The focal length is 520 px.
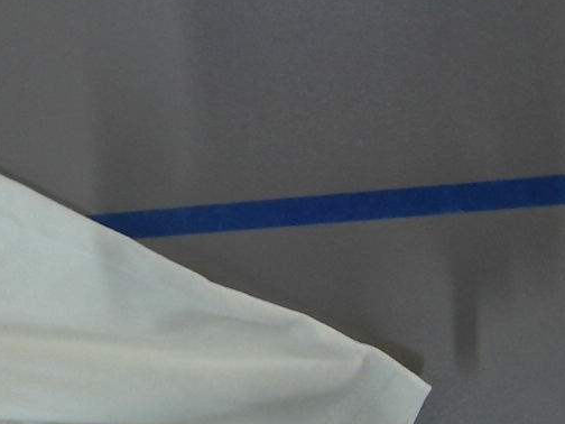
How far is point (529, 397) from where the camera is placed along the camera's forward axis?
182mm

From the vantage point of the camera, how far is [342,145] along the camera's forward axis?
0.176 metres

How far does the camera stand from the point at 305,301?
186 mm

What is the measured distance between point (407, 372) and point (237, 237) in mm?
75

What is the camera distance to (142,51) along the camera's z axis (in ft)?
0.589

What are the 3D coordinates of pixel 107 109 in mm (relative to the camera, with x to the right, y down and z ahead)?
(-62, -36, 184)

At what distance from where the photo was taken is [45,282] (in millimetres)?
192

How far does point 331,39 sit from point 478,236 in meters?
0.083

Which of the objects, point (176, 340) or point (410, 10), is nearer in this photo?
point (410, 10)

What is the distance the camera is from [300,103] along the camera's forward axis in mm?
176

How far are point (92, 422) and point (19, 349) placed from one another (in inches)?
1.48

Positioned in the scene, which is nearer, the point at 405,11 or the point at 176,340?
the point at 405,11

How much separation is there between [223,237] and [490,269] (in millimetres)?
94

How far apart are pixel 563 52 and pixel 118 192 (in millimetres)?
158

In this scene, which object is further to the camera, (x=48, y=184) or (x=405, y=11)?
(x=48, y=184)

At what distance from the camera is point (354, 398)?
181mm

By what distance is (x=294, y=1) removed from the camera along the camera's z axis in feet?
0.562

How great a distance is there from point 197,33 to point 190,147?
0.039 meters

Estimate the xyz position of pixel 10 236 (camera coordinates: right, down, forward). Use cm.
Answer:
(-9.9, 0.9, 19.2)

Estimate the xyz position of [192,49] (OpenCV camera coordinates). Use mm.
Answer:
(-31, -56, 178)

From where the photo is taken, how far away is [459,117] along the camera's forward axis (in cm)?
17.0
